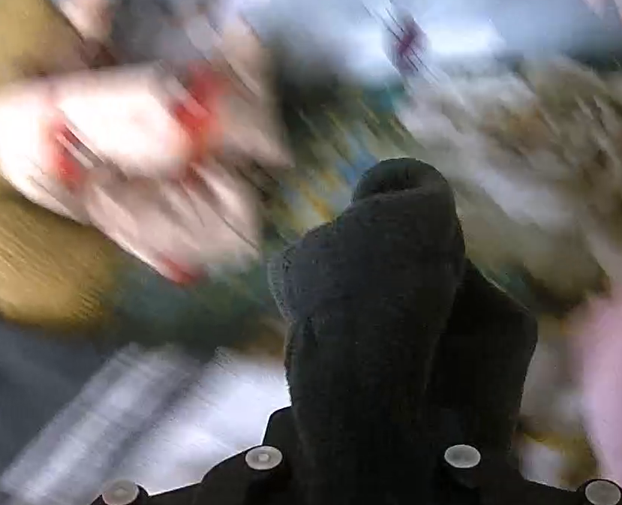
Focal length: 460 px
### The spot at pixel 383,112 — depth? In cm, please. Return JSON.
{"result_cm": 33}

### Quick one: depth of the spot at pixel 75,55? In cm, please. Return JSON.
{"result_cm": 33}

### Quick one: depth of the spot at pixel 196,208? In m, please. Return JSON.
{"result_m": 0.25}

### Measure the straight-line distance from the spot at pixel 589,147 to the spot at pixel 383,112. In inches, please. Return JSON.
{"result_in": 6}

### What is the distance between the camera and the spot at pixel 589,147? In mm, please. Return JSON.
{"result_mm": 266}

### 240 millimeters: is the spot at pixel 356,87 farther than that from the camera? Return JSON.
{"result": true}

